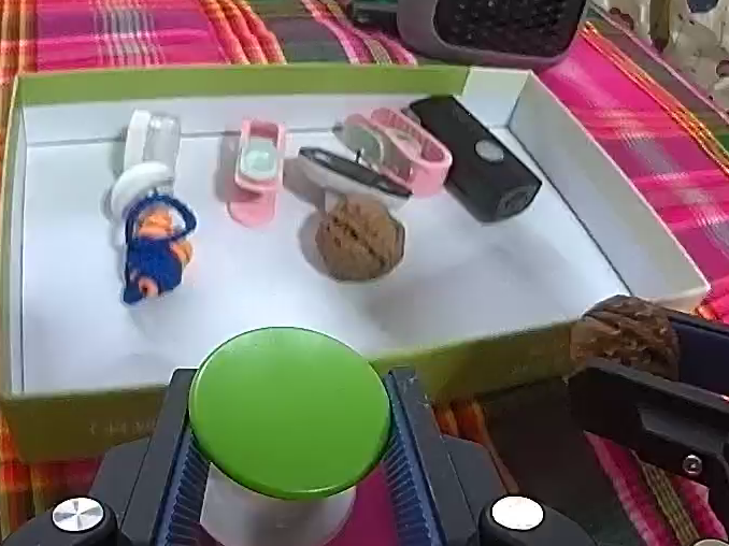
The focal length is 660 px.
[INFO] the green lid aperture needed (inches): 1.3
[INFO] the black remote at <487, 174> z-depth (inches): 10.3
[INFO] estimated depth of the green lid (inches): 4.0
